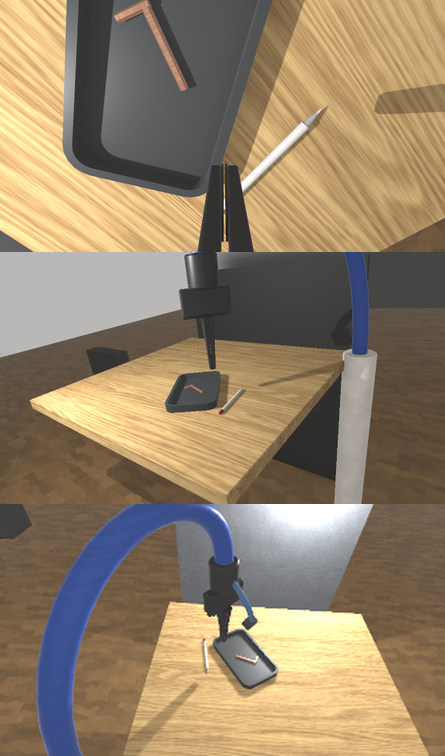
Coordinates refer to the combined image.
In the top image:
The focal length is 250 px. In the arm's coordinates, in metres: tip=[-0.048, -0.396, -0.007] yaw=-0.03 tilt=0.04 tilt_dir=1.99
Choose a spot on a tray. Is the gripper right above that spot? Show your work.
Tray: at (143, 96)
Where the gripper would land: (224, 130)
Gap right in the image: about -0.062 m
Gap up in the image: about 0.022 m
Image right, in the arm's axes = (cos(yaw), sin(yaw)) = (cos(-0.03), sin(-0.03)) = (1.000, -0.030)
Image up, in the arm's axes = (-sin(yaw), cos(yaw)) = (0.030, 1.000)
Move = gap right * image right + gap up * image up = -0.062 * (1.000, -0.030) + 0.022 * (0.030, 1.000) = (-0.061, 0.024) m
Goal = tip + move = (-0.048, -0.396) + (-0.061, 0.024) = (-0.109, -0.372) m
Length of the move = sqrt((-0.061)^2 + 0.024^2) = 0.066 m
Lined up (within 0.02 m)? 0.066 >= 0.02, so no
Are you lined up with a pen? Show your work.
Pen: at (277, 152)
Where the gripper would land: (224, 130)
Gap right in the image: about 0.043 m
Gap up in the image: about -0.023 m
Image right, in the arm's axes = (cos(yaw), sin(yaw)) = (cos(-0.03), sin(-0.03)) = (1.000, -0.030)
Image up, in the arm's axes = (-sin(yaw), cos(yaw)) = (0.030, 1.000)
Move = gap right * image right + gap up * image up = 0.043 * (1.000, -0.030) + (-0.023) * (0.030, 1.000) = (0.042, -0.024) m
Goal = tip + move = (-0.048, -0.396) + (0.042, -0.024) = (-0.006, -0.420) m
Length of the move = sqrt(0.042^2 + (-0.024)^2) = 0.048 m
Lined up (within 0.02 m)? 0.048 >= 0.02, so no
